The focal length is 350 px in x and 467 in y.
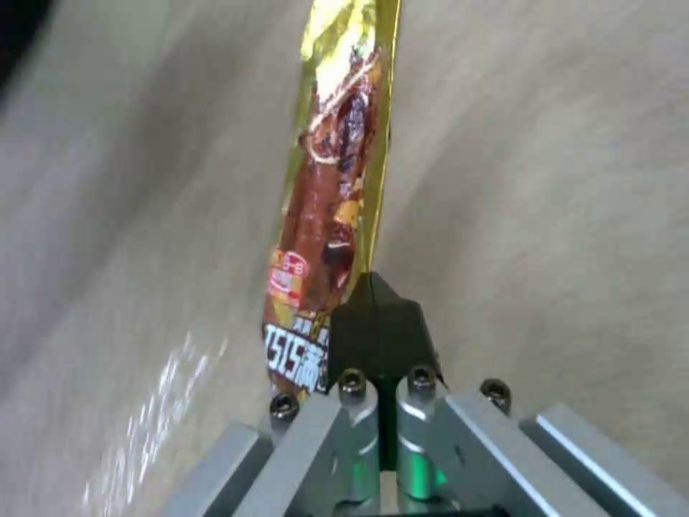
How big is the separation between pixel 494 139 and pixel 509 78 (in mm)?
48

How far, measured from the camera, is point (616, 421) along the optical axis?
20.2cm

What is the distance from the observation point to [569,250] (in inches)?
9.39

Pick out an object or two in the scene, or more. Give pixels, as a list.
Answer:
- wrapper (333,200)

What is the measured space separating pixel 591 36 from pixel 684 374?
20.5 centimetres

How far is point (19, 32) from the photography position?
0.51 m

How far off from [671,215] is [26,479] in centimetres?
50.9

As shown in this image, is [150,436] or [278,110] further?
[278,110]

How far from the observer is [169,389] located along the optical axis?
28.6cm

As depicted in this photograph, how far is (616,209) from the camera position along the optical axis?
9.40 inches

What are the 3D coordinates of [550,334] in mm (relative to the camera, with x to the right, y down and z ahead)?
(132, 39, 225)

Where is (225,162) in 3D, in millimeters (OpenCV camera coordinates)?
(-118, -68, 350)

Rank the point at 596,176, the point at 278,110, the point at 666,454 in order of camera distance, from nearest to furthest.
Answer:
1. the point at 666,454
2. the point at 596,176
3. the point at 278,110

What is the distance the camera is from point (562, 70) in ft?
0.93

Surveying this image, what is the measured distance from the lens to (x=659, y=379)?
203 millimetres

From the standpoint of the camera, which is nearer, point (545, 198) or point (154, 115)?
point (545, 198)

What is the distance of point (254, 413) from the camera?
0.849 feet

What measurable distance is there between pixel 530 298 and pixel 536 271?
15mm
